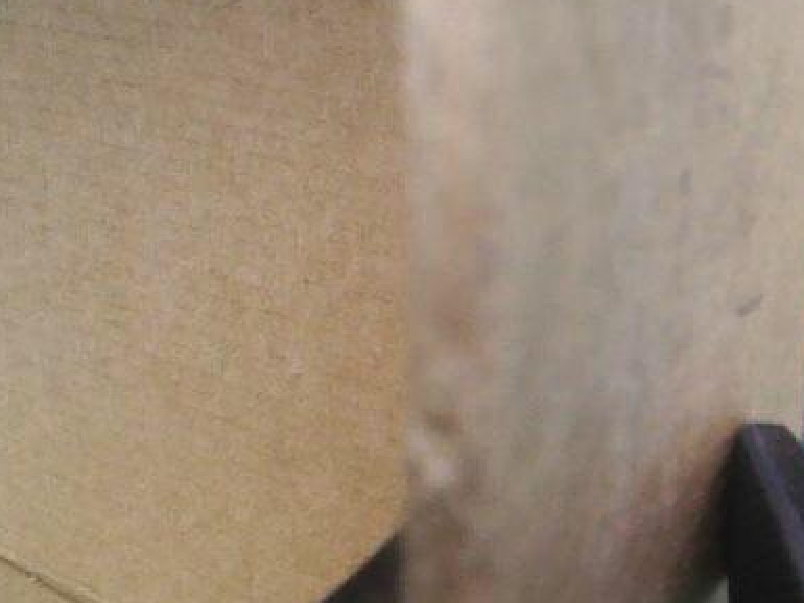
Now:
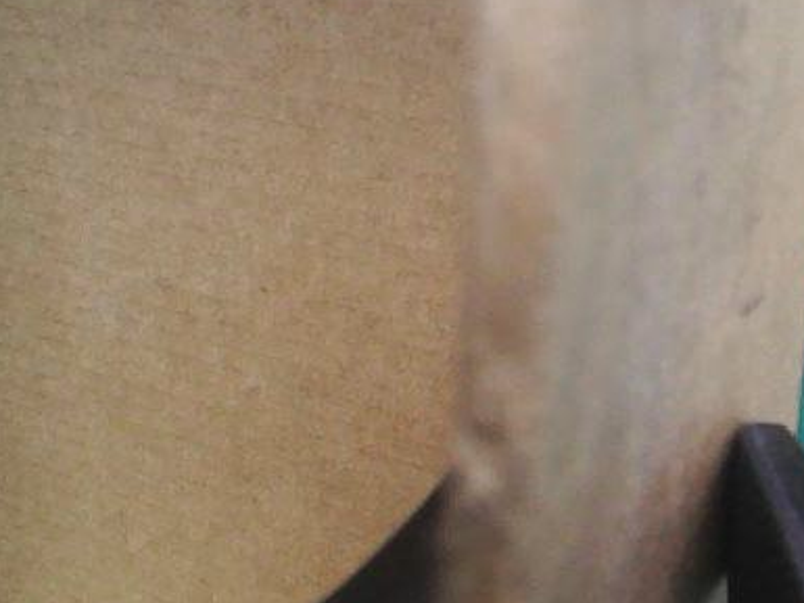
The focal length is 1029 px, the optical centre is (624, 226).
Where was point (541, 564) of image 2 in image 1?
moved
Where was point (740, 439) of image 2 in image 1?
on the gripper
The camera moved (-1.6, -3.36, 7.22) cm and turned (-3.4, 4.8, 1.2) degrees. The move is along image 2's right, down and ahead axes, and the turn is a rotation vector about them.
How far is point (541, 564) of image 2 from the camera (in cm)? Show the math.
Match in image 1: it moved, so can't triangulate
Estimated depth ≈ 8.2 cm
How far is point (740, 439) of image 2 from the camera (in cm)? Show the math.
Match in image 1: it moves with the camera, so can't triangulate
Estimated depth ≈ 11.5 cm
